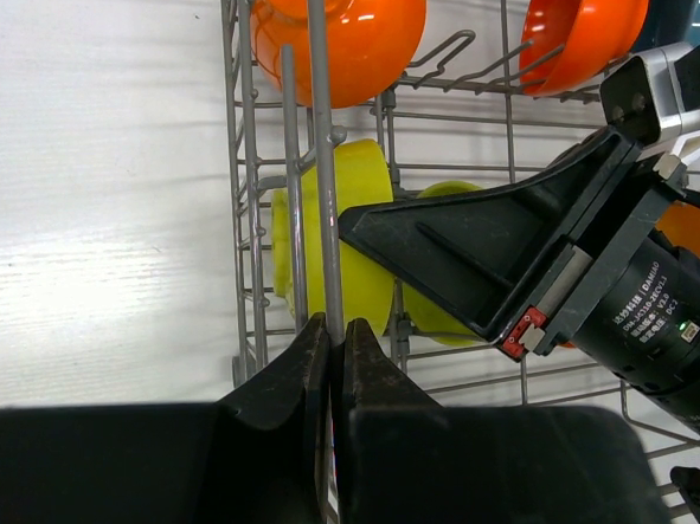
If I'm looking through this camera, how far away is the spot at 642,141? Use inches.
8.3 inches

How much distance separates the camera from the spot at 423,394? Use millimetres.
82 millimetres

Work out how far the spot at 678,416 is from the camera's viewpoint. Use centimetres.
19.9 centimetres

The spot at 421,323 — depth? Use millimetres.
331 millimetres

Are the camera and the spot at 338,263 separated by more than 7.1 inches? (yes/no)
No

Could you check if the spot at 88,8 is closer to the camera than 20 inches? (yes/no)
Yes

